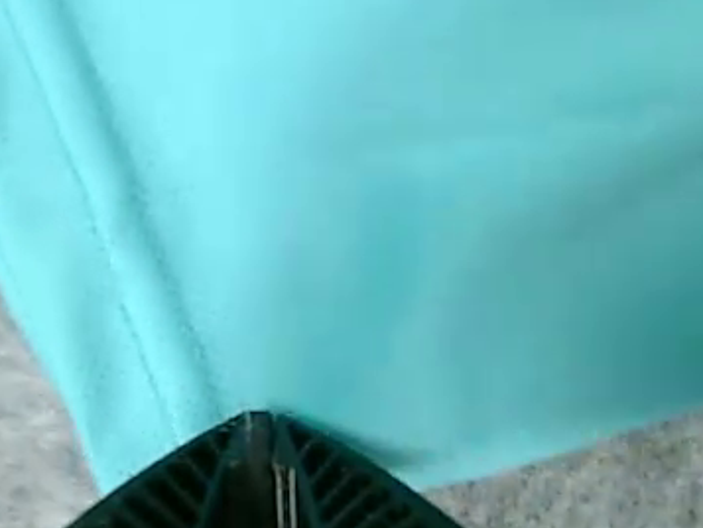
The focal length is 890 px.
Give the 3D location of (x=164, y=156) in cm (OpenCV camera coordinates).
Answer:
(-2.7, -1.5, 12.7)

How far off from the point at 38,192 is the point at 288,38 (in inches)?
1.67

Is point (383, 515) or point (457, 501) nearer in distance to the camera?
point (383, 515)

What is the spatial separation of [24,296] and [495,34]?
3.08 inches

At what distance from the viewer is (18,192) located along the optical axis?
0.128 meters

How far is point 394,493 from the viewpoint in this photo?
109 mm

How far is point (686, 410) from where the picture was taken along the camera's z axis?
0.141 meters

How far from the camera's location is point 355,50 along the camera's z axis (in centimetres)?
12.3

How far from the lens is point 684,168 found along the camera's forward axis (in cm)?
12.9

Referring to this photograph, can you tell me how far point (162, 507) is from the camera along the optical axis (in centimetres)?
10.6

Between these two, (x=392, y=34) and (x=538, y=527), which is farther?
(x=538, y=527)

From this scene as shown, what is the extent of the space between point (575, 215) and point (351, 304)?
0.035 metres

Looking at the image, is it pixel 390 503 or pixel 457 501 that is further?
pixel 457 501

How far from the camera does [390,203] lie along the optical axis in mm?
130

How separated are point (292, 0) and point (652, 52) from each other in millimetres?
49

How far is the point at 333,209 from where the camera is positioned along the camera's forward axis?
13.0 centimetres

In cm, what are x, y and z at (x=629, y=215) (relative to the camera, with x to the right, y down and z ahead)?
(4.0, -0.7, 13.1)

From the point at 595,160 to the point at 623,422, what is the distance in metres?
0.042

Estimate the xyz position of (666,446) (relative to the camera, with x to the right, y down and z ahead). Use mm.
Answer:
(50, 29, 144)

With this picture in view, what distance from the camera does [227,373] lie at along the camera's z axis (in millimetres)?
138
